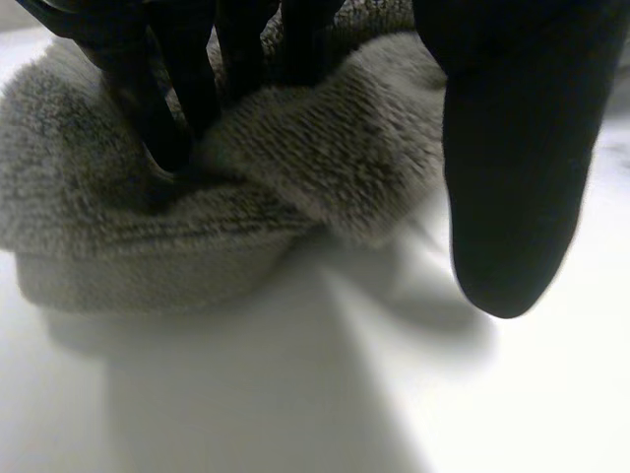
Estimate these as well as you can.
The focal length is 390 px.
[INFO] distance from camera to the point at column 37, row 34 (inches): 21
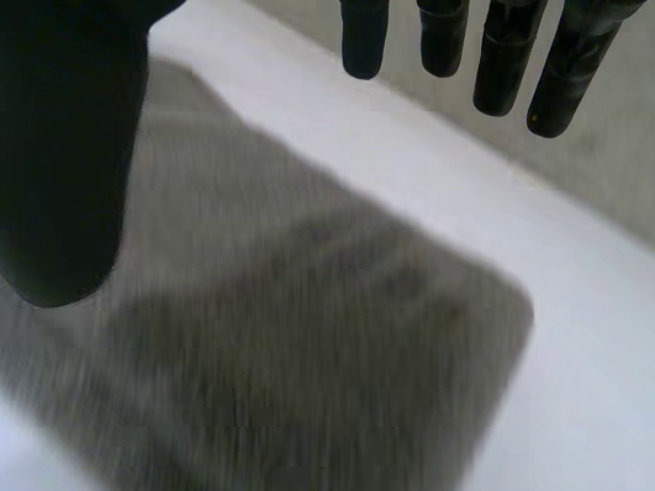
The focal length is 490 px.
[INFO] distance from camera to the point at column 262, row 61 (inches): 23
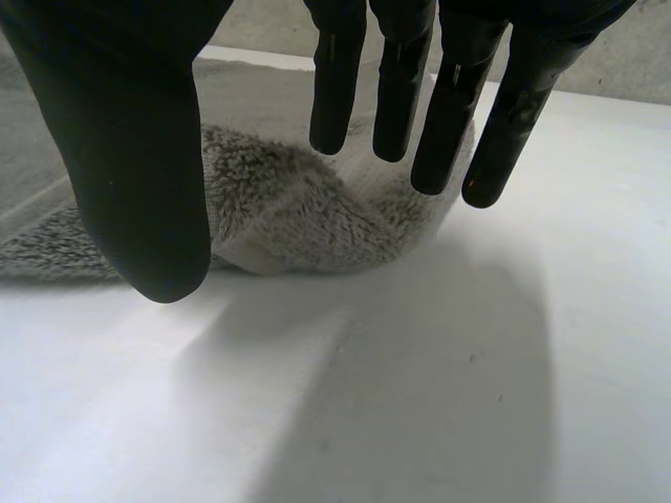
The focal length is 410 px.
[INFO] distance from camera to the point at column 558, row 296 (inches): 6
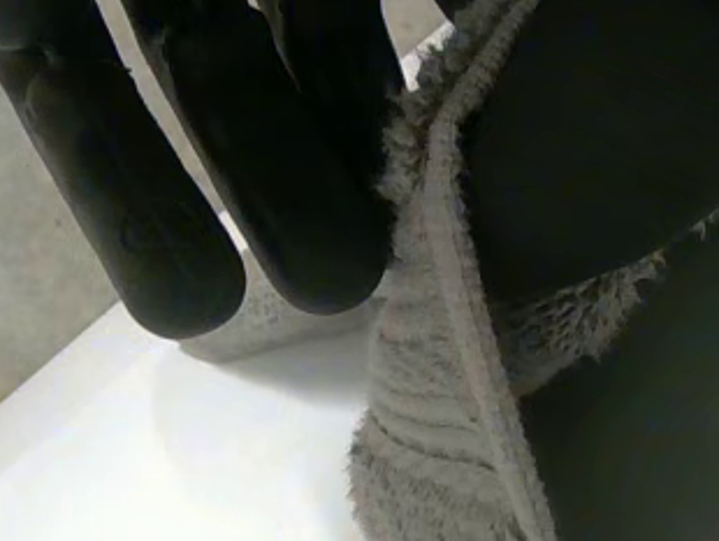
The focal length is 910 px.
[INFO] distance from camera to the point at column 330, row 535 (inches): 10
